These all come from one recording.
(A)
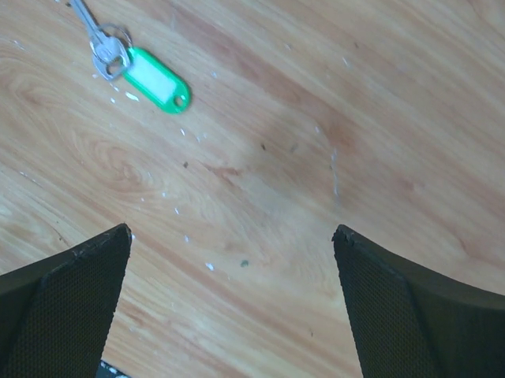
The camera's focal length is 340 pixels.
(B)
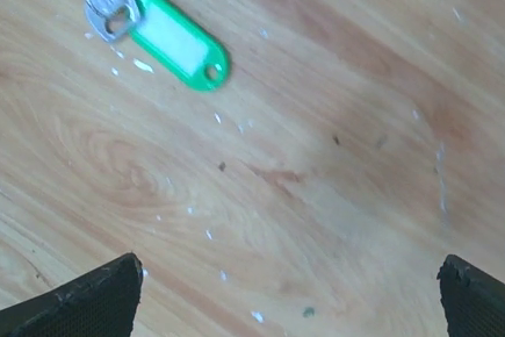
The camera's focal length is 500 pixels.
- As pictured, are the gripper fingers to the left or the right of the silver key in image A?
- right
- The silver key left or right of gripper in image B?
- left
